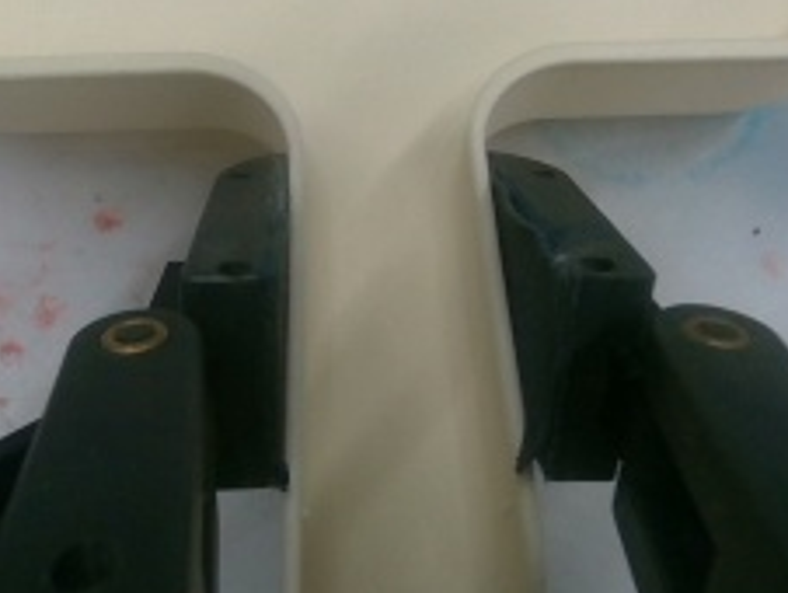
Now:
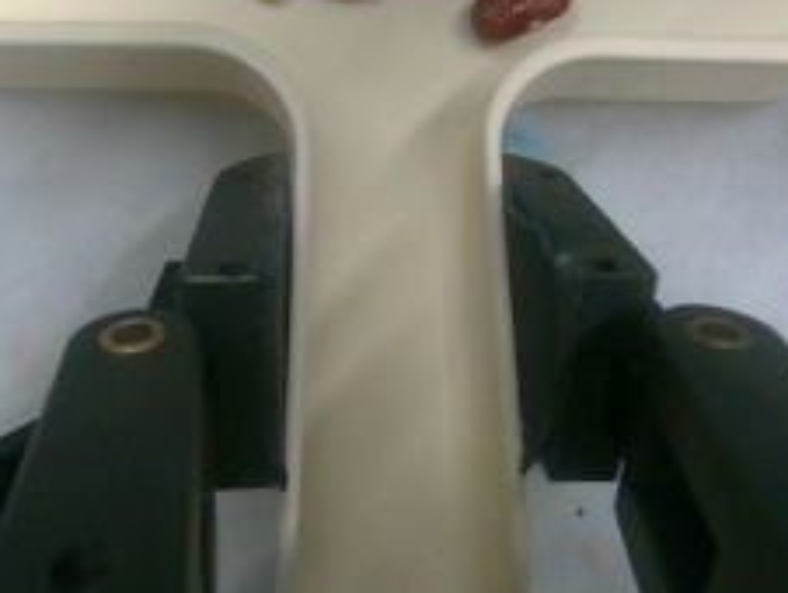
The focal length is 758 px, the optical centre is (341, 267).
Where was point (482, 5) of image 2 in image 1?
moved
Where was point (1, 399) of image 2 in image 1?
hidden
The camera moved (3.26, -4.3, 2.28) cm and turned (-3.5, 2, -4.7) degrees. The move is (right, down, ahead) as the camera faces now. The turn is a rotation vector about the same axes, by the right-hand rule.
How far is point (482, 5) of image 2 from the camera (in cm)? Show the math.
Same point in image 1: it moved, so can't triangulate
Depth ≈ 10.9 cm
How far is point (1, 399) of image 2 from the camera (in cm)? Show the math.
Same point in image 1: hidden, so can't triangulate
Depth ≈ 10.5 cm
